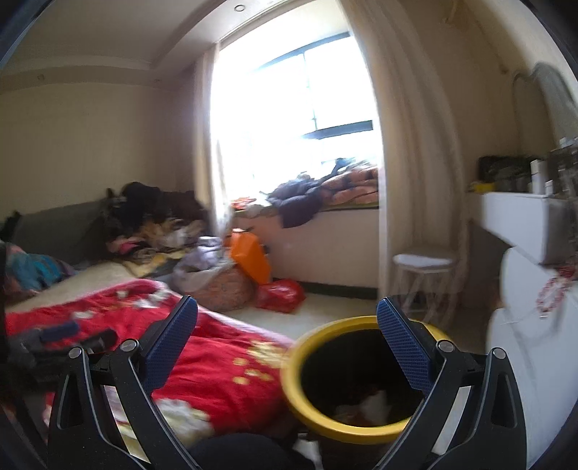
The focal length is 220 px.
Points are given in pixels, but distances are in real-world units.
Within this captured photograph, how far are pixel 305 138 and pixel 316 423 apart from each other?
2420mm

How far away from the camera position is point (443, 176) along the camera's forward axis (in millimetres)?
971

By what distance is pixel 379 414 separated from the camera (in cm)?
28.8

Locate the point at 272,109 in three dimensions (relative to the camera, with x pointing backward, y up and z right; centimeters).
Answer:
(-237.6, 156.7, -18.1)

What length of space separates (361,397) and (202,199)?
2.004 meters

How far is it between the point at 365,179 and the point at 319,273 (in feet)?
2.494

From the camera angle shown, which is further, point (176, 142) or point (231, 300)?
point (176, 142)

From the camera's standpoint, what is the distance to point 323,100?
2.040 m

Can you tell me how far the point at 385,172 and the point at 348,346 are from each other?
950mm

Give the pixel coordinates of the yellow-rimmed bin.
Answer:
[325,430]

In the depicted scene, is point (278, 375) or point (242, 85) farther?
point (242, 85)

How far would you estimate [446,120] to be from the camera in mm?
874

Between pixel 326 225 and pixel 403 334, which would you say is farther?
pixel 326 225

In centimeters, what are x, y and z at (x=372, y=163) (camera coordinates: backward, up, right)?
(-141.7, 52.0, 59.5)

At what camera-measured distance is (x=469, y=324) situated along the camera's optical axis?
2.845ft

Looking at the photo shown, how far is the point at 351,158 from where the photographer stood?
4.928 ft

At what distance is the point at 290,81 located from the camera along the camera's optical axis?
2.177m

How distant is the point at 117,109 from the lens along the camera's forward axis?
1774mm
